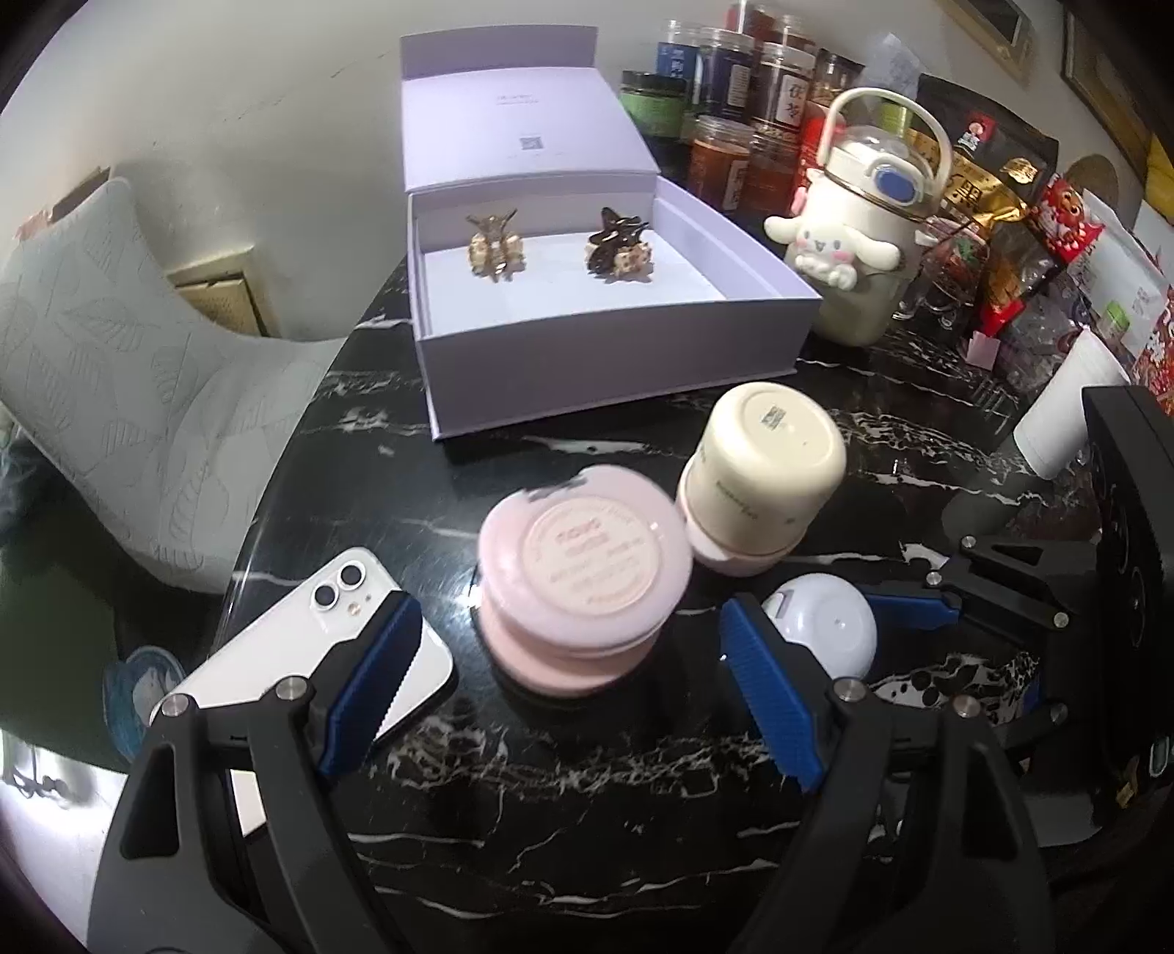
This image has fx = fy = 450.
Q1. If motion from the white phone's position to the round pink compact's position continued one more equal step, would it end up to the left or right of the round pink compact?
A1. right

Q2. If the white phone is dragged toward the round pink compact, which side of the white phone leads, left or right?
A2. right

